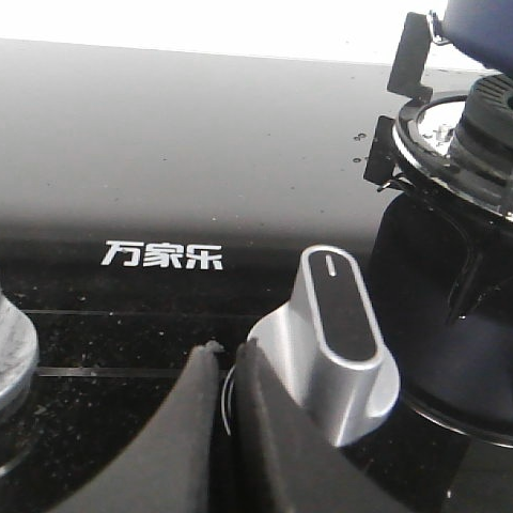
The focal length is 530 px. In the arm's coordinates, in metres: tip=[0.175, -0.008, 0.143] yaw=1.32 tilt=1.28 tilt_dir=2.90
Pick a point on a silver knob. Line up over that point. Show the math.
Silver knob: pixel (335, 342)
Spot straight below the gripper: (221, 471)
Error right in the image ~ 0.024 m
Error up in the image ~ 0.009 m
Image right, in the arm's axes = (cos(yaw), sin(yaw)) = (cos(1.32), sin(1.32)) = (0.248, 0.969)
Image up, in the arm's axes = (-sin(yaw), cos(yaw)) = (-0.969, 0.248)
Move = error right * image right + error up * image up = 0.024 * (0.248, 0.969) + 0.009 * (-0.969, 0.248) = (-0.003, 0.025) m
Target = tip + move = (0.175, -0.008) + (-0.003, 0.025) = (0.172, 0.017) m
Distance to move = sqrt((-0.003)**2 + 0.025**2) = 0.025 m
Lined up before the move (within 0.02 m)? 0.025 >= 0.02, so no
